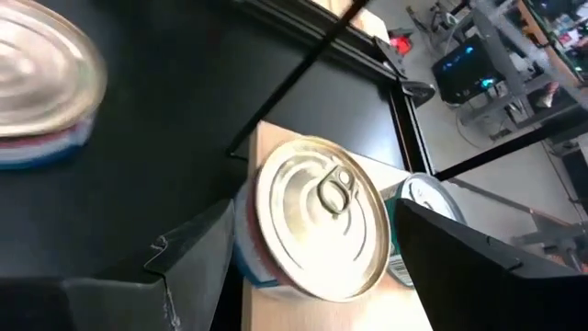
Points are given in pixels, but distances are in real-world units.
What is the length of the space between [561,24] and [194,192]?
3881 mm

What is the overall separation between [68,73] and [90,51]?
1.9cm

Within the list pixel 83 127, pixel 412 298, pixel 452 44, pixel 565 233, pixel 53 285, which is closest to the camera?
pixel 53 285

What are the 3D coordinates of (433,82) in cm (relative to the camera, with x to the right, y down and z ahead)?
(137.2, -78.9, 292.1)

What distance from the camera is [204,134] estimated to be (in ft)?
0.77

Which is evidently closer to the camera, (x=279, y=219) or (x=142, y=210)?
(x=279, y=219)

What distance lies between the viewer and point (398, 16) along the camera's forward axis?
124.35 inches

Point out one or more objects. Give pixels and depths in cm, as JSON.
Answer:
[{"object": "placed can", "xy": [312, 221], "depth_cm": 15.0}]

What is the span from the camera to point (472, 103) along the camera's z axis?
3.14 metres

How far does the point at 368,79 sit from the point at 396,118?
0.07m

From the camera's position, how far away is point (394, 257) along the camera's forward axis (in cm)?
20.8

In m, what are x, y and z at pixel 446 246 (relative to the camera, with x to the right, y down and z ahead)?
(0.039, 0.021, 0.076)

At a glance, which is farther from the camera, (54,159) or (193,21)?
(193,21)

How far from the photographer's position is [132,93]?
217 mm

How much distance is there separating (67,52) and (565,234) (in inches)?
123.11

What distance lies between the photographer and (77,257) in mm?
158

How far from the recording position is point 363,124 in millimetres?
368

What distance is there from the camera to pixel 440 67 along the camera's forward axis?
3.04m
